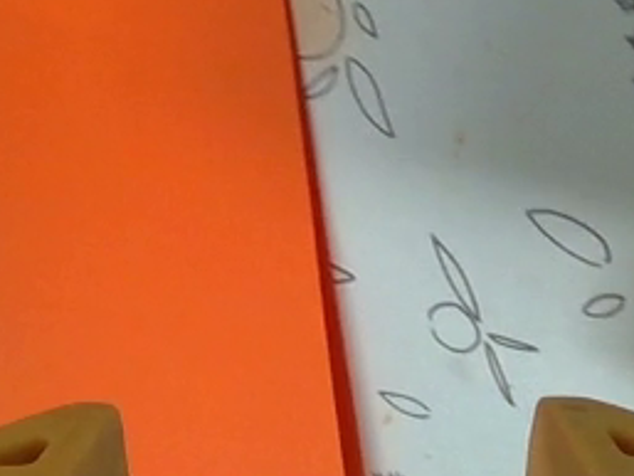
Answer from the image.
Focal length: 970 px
Prompt: Camera distance of the spot at (608, 311)?
Response: roughly 10.5 centimeters

Prompt: Q: distance between the spot at (334, 205) and the spot at (205, 97)?
Response: roughly 2.3 centimeters

Prompt: Report the depth value at the spot at (102, 309).
Response: roughly 15.8 centimeters

Prompt: How far off is the spot at (573, 171) from whoever took this picture?
Response: roughly 10.2 centimeters

Prompt: Which is farther from the spot the photo was taken from, the spot at (205, 97) or the spot at (450, 114)?
Response: the spot at (205, 97)

Prompt: the depth at the spot at (250, 28)?
Response: roughly 12.3 centimeters

Prompt: Estimate the distance that separates the spot at (608, 311) and the spot at (102, 309).
Response: roughly 8.4 centimeters

